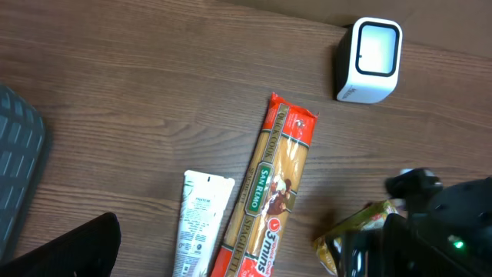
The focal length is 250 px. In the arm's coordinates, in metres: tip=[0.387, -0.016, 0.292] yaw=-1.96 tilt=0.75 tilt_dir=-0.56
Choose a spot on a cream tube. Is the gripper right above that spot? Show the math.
Cream tube: pixel (207, 188)
Where the gripper would land: (215, 214)
Offset right in the image ≈ -0.012 m
Offset up in the image ≈ 0.036 m
Image right, in the arm's axes = (cos(yaw), sin(yaw)) = (cos(-1.96), sin(-1.96)) = (-0.379, -0.925)
Image up, in the arm's axes = (-sin(yaw), cos(yaw)) = (0.925, -0.379)
Move = offset right × image right + offset up × image up = -0.012 × (-0.379, -0.925) + 0.036 × (0.925, -0.379) = (0.038, -0.003) m
Goal = tip + move = (0.387, -0.016) + (0.038, -0.003) = (0.425, -0.019) m
Length of the move = √(0.038² + (-0.003)²) = 0.038 m
Lined up (within 0.02 m)? 0.038 ≥ 0.02, so no
